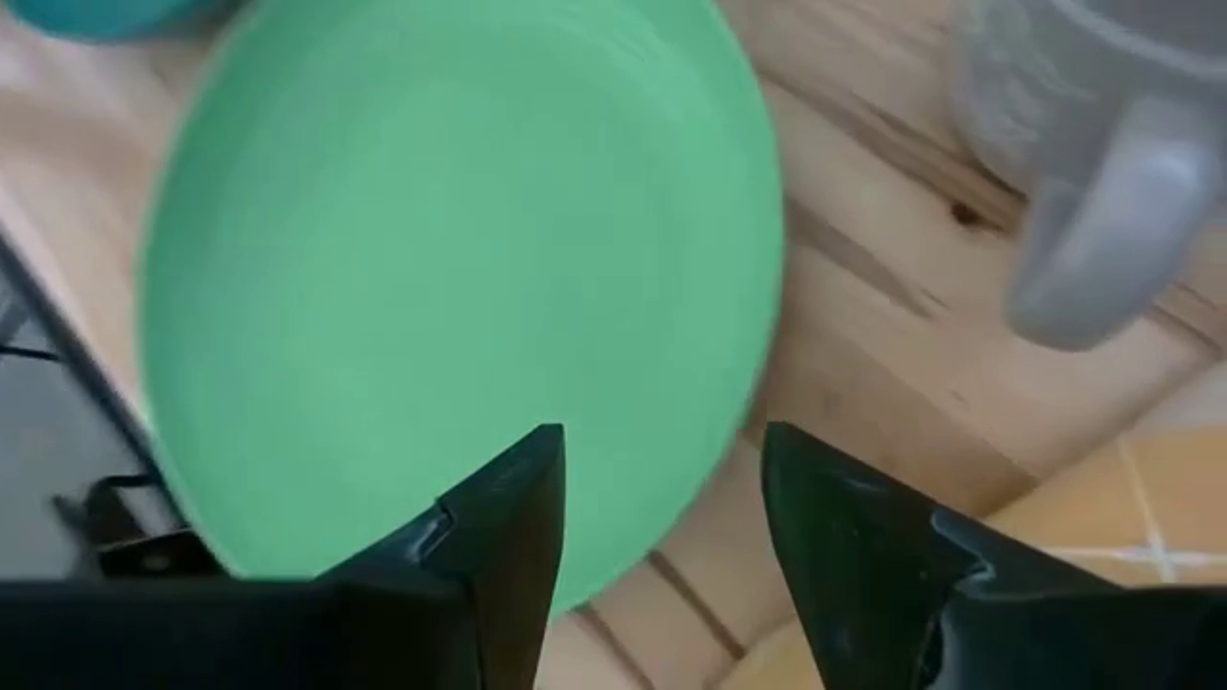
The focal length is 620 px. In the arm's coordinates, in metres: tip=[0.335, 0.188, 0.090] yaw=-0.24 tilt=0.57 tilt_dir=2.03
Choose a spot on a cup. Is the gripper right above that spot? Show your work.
Cup: pixel (1088, 75)
Spot straight below the gripper: (748, 425)
Gap right in the image ≈ 0.076 m
Gap up in the image ≈ 0.074 m
Image right, in the arm's axes = (cos(yaw), sin(yaw)) = (cos(-0.24), sin(-0.24)) = (0.971, -0.238)
Image up, in the arm's axes = (-sin(yaw), cos(yaw)) = (0.238, 0.971)
Move = gap right × image right + gap up × image up = 0.076 × (0.971, -0.238) + 0.074 × (0.238, 0.971) = (0.091, 0.054) m
Goal = tip + move = (0.335, 0.188) + (0.091, 0.054) = (0.426, 0.242) m
Length of the move = √(0.091² + 0.054²) = 0.106 m
Lined up (within 0.02 m)? 0.106 ≥ 0.02, so no
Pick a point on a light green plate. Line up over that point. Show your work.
Light green plate: pixel (466, 250)
Spot straight below the gripper: (748, 425)
Gap right in the image ≈ -0.110 m
Gap up in the image ≈ 0.063 m
Image right, in the arm's axes = (cos(yaw), sin(yaw)) = (cos(-0.24), sin(-0.24)) = (0.971, -0.238)
Image up, in the arm's axes = (-sin(yaw), cos(yaw)) = (0.238, 0.971)
Move = gap right × image right + gap up × image up = -0.110 × (0.971, -0.238) + 0.063 × (0.238, 0.971) = (-0.092, 0.087) m
Goal = tip + move = (0.335, 0.188) + (-0.092, 0.087) = (0.243, 0.275) m
Length of the move = √((-0.092)² + 0.087²) = 0.127 m
Lined up to begin with (within 0.02 m)? 0.127 ≥ 0.02, so no
